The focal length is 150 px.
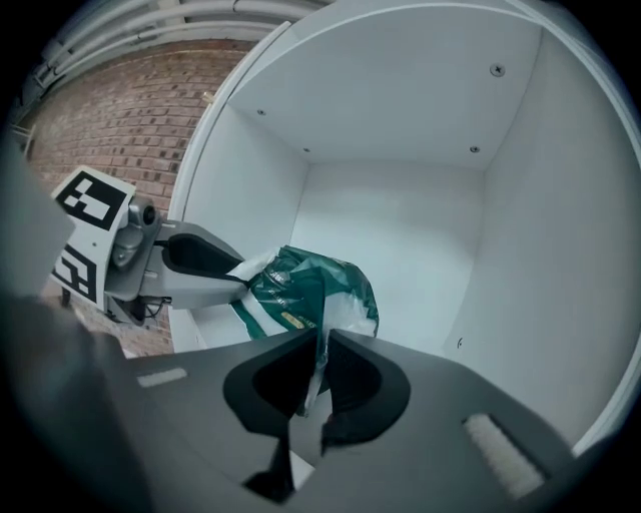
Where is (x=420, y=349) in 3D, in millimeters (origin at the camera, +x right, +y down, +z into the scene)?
(167, 163, 209)

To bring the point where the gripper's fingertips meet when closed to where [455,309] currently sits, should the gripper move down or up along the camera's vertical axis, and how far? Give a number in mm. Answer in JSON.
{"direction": "down", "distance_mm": 33}

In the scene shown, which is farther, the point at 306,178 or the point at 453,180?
the point at 306,178

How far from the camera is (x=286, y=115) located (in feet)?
0.63

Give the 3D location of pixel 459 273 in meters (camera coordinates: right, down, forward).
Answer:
(0.210, 0.029, 0.186)

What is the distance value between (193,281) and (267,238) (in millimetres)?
228

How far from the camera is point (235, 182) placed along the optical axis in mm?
230

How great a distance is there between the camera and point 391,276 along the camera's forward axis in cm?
24.7

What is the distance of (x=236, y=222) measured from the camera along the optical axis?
0.837 feet

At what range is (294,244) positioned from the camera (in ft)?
1.21

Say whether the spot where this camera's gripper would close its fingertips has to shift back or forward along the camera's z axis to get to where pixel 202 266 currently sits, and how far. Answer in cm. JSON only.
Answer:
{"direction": "forward", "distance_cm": 4.0}

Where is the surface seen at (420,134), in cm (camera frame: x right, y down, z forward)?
(13.9, -17.1, 16.1)

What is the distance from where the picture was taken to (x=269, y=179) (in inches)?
11.17

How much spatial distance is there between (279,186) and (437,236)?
0.32 meters

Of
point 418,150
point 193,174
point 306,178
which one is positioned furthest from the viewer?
point 306,178

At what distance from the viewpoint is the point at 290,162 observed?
12.18 inches

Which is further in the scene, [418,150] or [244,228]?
[244,228]

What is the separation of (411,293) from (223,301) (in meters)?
0.26

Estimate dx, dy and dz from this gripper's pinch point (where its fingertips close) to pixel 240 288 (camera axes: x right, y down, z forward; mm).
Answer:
(-75, -19, 34)

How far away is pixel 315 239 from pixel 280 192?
0.13 m

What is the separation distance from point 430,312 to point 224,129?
1.467ft

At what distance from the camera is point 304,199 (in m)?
0.36

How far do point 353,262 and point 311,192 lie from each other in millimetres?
193

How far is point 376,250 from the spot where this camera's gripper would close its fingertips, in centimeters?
19.6

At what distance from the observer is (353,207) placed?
0.954 ft

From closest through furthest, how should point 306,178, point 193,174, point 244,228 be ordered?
point 193,174
point 244,228
point 306,178

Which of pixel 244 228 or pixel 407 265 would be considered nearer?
pixel 407 265
